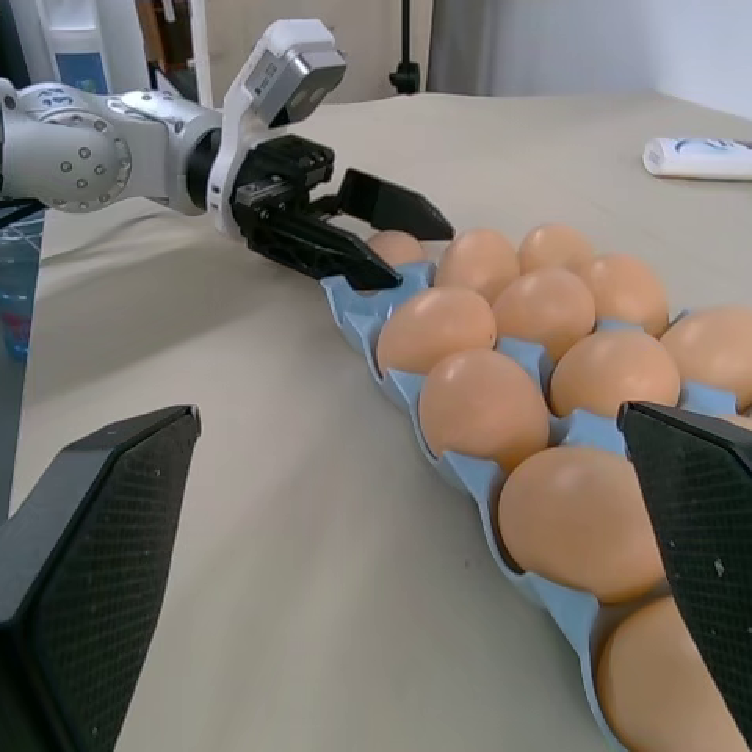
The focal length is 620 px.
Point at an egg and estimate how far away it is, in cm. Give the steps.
Pixel: (481, 408)
Edges: (420, 394), (547, 421)
Span in pixels = √((547 - 420)² + (421 - 394)²) = 130 px
Real span ≈ 4.4 cm
Depth = focal length · real span / span in pixels = 620 · 4.4 / 130 = 21.0 cm
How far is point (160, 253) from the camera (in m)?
0.392
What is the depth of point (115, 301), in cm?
33.9
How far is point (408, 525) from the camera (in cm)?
21.4
